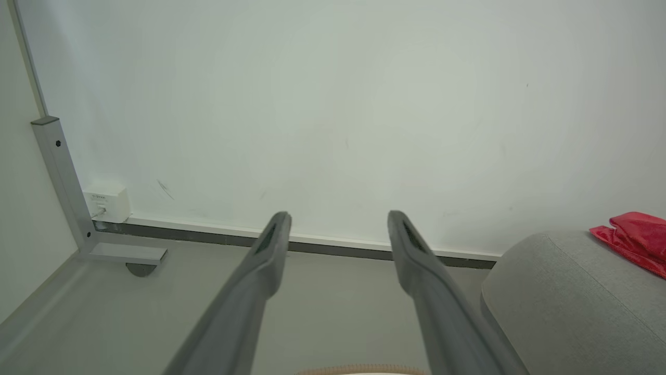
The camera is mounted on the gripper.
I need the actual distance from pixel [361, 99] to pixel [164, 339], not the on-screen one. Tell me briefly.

They're about 69.2 centimetres apart.

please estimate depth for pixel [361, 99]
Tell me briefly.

I'd say 60.2 centimetres.

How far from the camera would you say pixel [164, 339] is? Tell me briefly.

About 52.4 centimetres from the camera.

